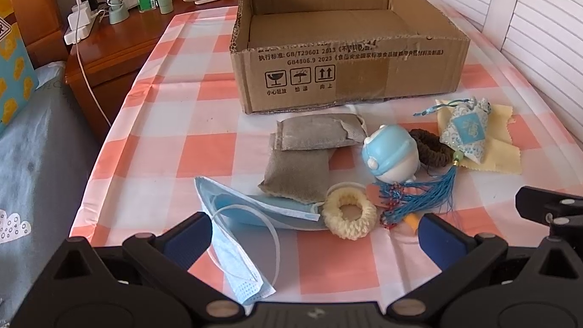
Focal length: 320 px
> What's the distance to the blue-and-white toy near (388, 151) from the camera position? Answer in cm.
24.6 centimeters.
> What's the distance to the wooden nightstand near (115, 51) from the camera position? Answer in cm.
56.9 centimeters.
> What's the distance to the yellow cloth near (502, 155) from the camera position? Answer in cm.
28.4 centimeters.
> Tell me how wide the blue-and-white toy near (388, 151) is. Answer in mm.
44 millimeters.
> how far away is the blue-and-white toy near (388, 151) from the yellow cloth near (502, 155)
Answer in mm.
138 millimeters.
